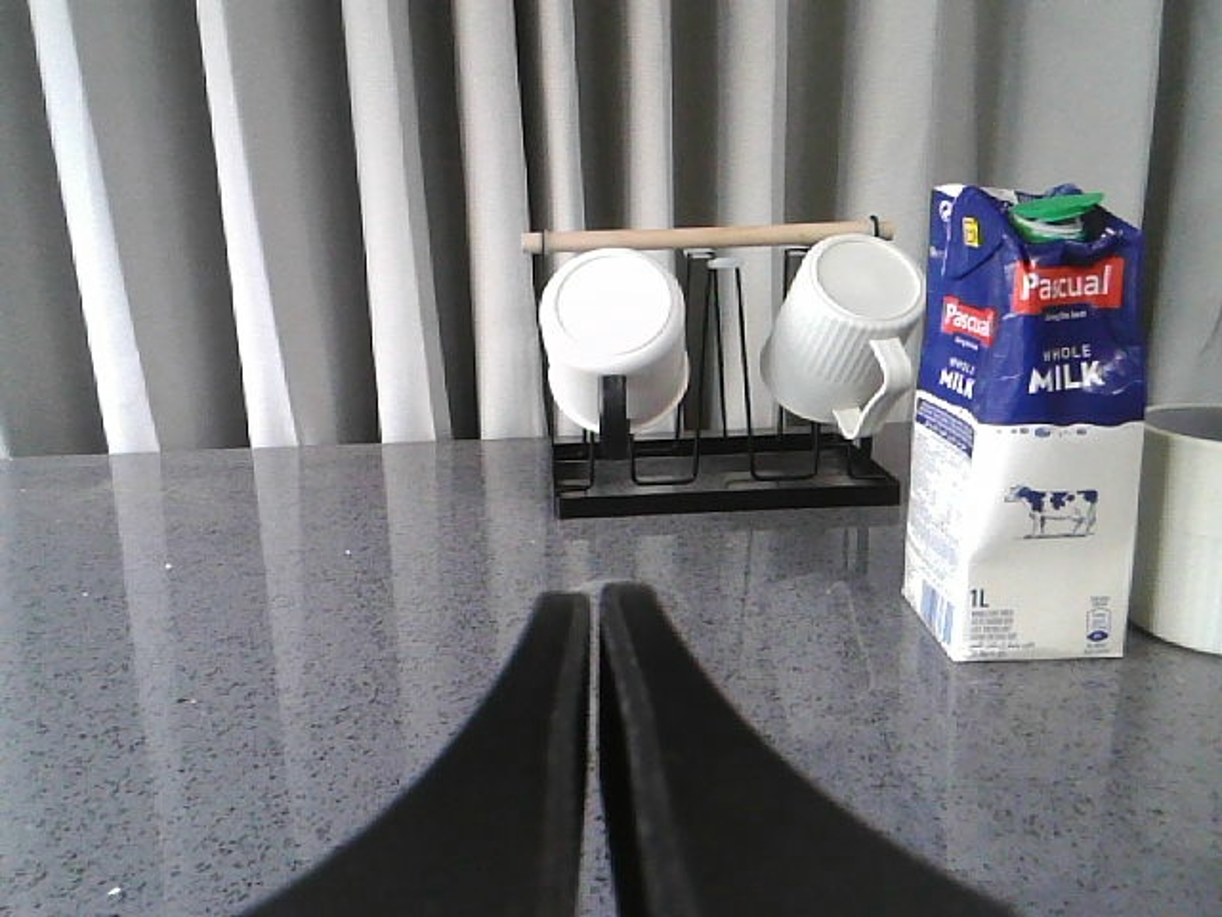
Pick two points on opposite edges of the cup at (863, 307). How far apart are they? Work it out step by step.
Actual size: about 11.5 cm
Edge pixels: (814, 418), (891, 246)
Size in the image = sqrt((891 - 814)^2 + (418 - 246)^2) = 188 px
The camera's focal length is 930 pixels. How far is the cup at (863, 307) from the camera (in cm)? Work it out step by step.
Depth = focal length * actual size / size in the image = 930 * 11.5 / 188 = 56.9 cm
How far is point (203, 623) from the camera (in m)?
0.47
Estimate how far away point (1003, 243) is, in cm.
37.1
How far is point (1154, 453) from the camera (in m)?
0.41
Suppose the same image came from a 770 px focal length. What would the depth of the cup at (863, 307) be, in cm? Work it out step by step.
Depth = focal length * actual size / size in the image = 770 * 11.5 / 188 = 47.1 cm
